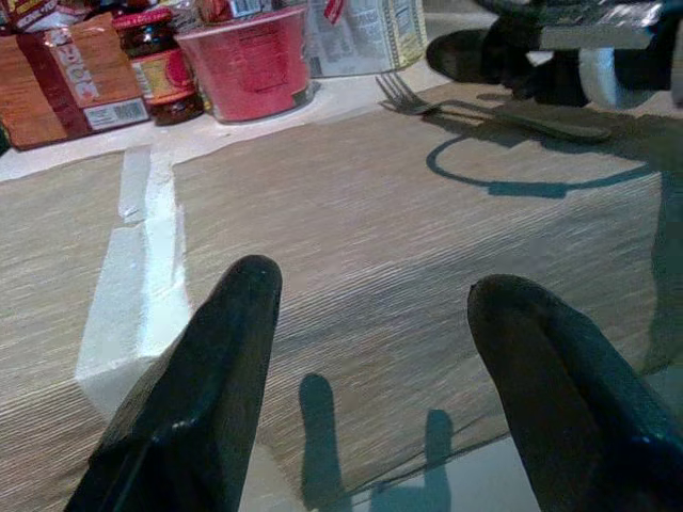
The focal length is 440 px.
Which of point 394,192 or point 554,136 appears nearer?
point 394,192

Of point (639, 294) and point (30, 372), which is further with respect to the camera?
point (639, 294)

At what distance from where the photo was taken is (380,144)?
0.971 feet

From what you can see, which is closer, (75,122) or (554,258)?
(554,258)

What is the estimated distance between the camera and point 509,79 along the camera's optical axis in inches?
8.92

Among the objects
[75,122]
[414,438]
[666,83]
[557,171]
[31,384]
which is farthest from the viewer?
[75,122]

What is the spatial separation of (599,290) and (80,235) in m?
0.30

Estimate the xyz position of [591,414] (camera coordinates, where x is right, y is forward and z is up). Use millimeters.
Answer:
(35, 60, -23)

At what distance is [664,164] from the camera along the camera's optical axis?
207 mm

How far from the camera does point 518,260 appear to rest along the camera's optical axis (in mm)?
194

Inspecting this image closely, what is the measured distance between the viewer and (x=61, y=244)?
9.94 inches

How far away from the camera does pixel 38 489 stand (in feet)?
0.54

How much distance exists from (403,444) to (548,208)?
0.15 m

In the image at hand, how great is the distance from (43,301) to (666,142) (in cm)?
32.0

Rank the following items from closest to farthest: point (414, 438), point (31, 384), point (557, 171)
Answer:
point (31, 384) < point (557, 171) < point (414, 438)

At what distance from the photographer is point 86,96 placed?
19.17 inches

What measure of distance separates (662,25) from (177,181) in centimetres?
28.4

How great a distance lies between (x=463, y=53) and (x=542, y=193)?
9.6cm

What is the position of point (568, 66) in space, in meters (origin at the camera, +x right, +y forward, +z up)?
(0.109, 0.209, 0.091)

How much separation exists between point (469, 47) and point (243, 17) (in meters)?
0.27

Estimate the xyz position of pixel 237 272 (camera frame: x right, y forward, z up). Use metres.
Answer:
(-0.023, 0.092, -0.004)

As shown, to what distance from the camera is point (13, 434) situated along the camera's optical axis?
151 mm

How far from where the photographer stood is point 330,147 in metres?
0.31
